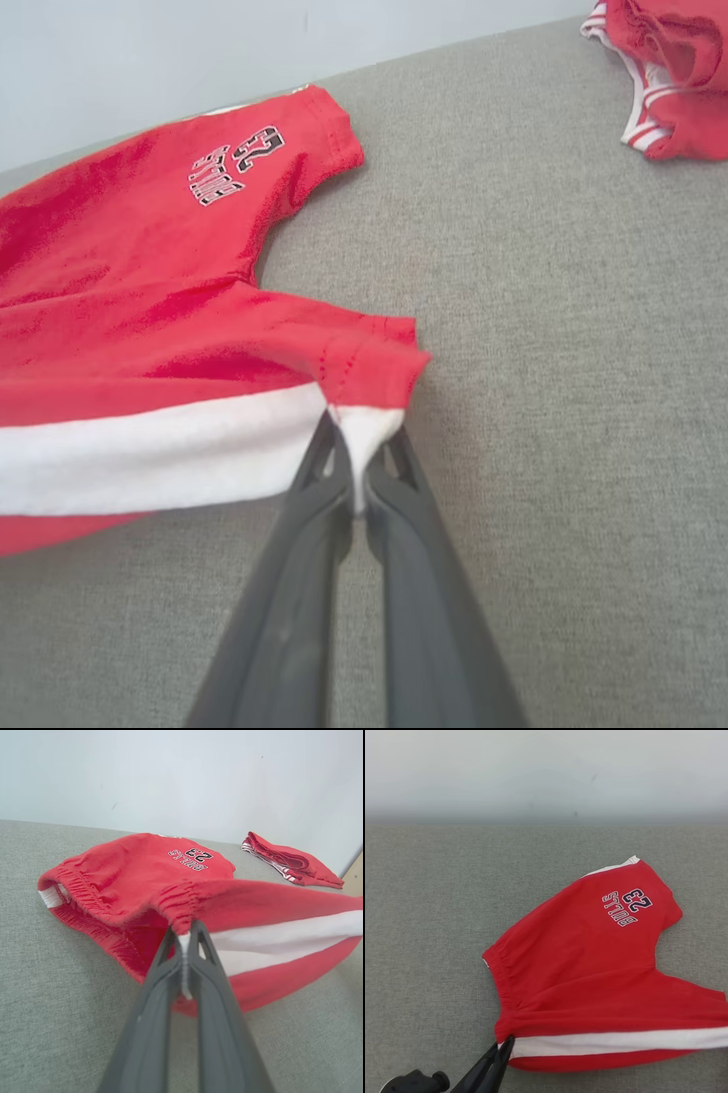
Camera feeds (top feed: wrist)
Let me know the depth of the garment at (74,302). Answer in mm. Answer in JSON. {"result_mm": 246}
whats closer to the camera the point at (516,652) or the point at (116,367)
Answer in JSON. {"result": "point at (516,652)"}
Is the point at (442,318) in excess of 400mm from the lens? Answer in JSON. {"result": false}
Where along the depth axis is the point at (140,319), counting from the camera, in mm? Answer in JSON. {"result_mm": 241}
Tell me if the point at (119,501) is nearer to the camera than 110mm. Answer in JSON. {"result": false}
